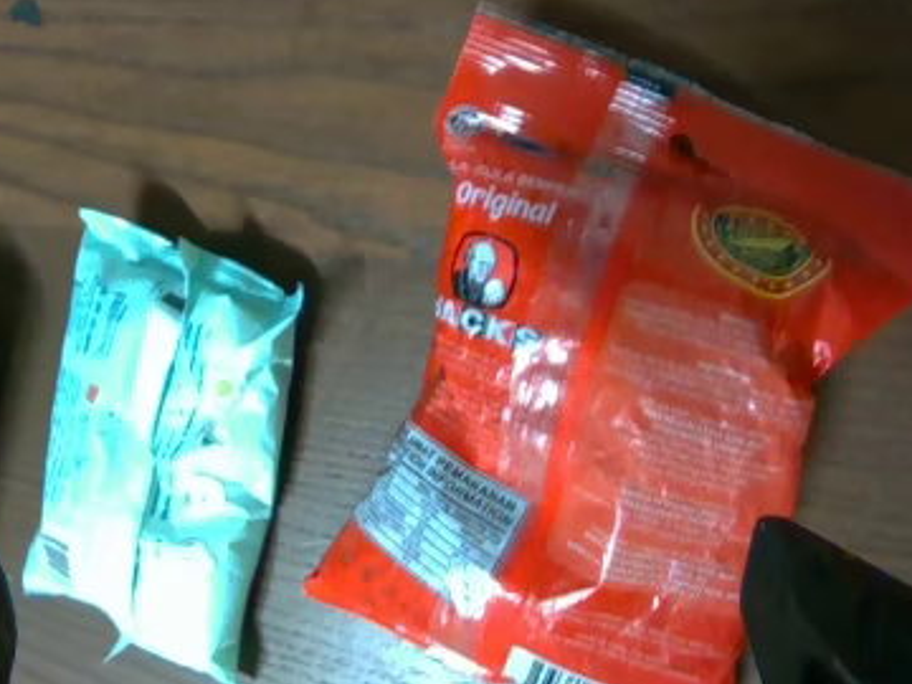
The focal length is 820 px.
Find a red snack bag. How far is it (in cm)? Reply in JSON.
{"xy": [682, 254], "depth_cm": 17.1}
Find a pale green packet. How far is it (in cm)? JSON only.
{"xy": [181, 323], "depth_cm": 22.7}
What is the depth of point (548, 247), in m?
0.179
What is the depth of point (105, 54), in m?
0.274
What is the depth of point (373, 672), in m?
0.234
